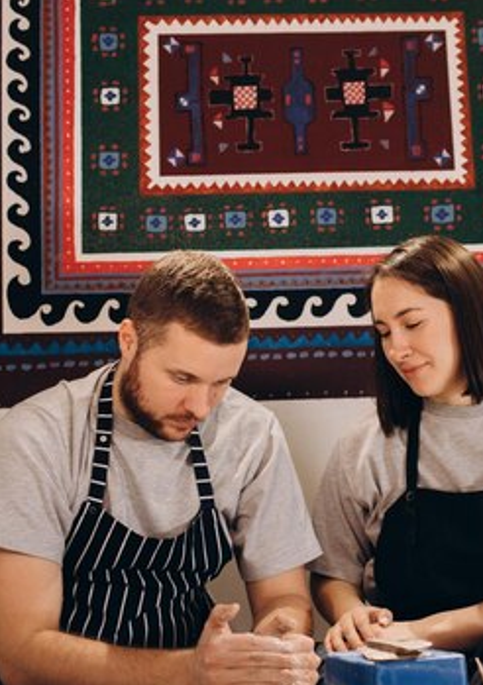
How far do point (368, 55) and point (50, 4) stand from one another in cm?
76

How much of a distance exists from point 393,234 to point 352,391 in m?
0.39

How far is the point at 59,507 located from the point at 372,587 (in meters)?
0.69

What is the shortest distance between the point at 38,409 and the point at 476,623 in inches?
35.8

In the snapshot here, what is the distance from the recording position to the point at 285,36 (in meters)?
2.83

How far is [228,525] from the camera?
2329 millimetres

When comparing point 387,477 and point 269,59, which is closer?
point 387,477

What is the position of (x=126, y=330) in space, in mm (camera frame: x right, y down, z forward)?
(-217, -22, 2233)

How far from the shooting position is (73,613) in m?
2.11

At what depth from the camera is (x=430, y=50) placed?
283 centimetres

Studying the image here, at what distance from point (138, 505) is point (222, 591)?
474 mm

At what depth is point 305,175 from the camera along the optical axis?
2767mm

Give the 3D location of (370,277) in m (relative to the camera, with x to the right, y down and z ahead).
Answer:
(0.27, -0.13, 2.42)

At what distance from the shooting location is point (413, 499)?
2294 mm

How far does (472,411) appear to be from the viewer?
7.64 feet

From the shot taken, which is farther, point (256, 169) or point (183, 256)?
point (256, 169)

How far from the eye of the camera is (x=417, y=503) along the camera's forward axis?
2.29 meters

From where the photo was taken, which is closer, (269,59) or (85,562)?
(85,562)

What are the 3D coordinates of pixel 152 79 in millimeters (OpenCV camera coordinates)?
(-210, -620, 2804)

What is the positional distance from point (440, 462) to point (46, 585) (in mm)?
811

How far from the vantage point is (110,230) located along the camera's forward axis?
2.73m
